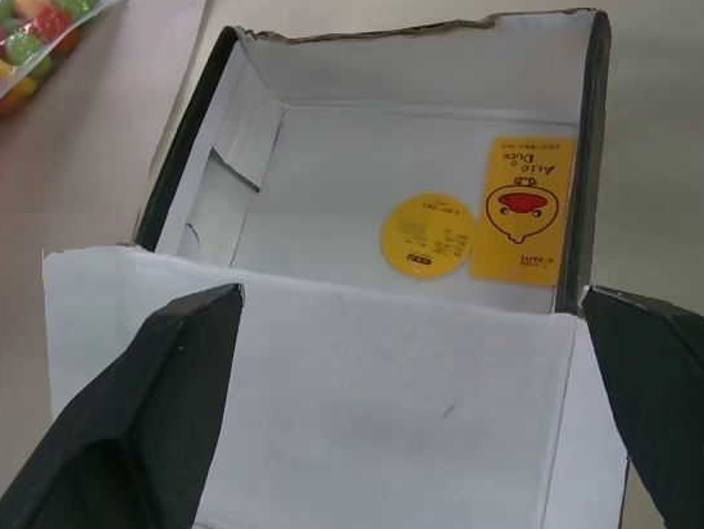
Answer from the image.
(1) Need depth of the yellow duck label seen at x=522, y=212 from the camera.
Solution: 22.9 cm
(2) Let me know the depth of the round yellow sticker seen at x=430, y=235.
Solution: 23.8 cm
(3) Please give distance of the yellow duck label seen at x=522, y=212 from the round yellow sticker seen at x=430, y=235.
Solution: 4.3 cm
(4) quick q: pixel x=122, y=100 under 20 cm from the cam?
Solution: nope
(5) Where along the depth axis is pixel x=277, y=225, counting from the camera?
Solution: 26.4 cm
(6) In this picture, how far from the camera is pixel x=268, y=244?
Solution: 26.1 cm
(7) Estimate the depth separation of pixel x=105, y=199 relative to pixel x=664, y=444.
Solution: 23.1 cm
